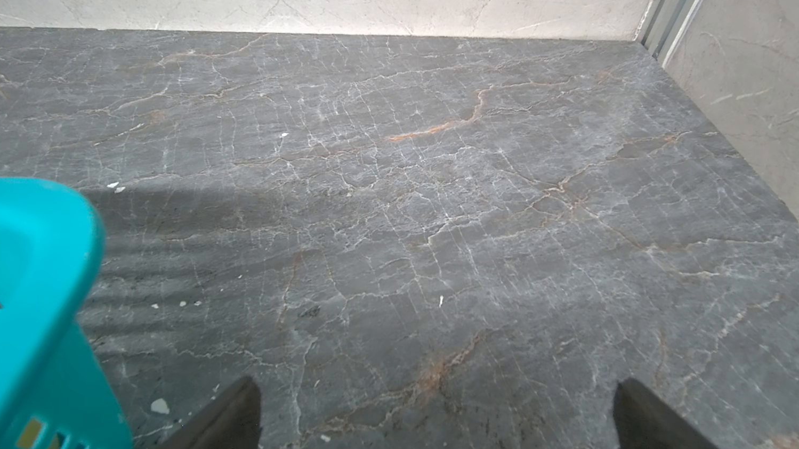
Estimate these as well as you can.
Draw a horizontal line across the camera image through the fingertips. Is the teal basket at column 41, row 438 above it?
No.
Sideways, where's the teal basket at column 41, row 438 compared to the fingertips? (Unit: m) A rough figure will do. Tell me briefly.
Around 0.10 m to the left.
